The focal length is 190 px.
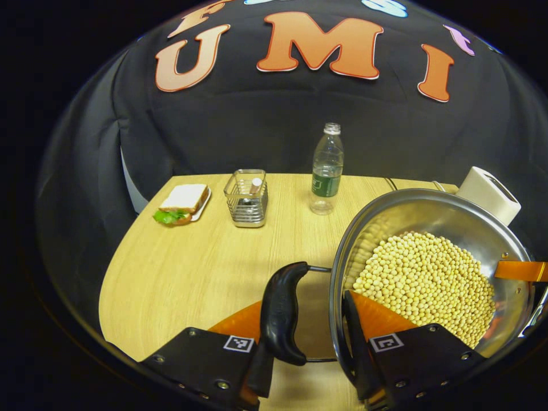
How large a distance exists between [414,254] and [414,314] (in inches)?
3.22

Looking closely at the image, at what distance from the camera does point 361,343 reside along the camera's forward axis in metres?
0.06

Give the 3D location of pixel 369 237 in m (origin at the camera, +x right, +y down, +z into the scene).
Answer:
(0.090, 0.035, 0.155)

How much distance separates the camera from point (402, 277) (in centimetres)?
13.7

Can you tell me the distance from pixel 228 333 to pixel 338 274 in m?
0.08

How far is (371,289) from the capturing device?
0.444ft

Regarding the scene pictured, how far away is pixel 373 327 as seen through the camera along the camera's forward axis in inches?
2.64

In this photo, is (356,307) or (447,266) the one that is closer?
(356,307)

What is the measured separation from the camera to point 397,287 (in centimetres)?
13.0

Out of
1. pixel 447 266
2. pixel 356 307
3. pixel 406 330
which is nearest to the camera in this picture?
pixel 406 330

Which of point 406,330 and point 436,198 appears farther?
point 436,198

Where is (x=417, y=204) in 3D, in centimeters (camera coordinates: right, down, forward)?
(14.9, -0.3, 14.8)

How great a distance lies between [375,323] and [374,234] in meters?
0.11

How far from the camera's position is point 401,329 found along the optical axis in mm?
57

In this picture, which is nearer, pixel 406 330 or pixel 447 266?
pixel 406 330

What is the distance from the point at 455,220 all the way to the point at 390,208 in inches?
4.28

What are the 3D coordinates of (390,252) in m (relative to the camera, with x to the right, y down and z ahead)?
(0.122, 0.058, 0.160)

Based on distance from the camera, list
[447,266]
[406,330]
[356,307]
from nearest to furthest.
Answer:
[406,330], [356,307], [447,266]

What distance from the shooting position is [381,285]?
13.6cm

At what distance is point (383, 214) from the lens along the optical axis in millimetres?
148

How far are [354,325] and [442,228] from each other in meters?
0.19

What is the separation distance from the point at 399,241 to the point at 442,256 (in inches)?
2.64

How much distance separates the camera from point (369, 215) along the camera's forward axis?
0.14m
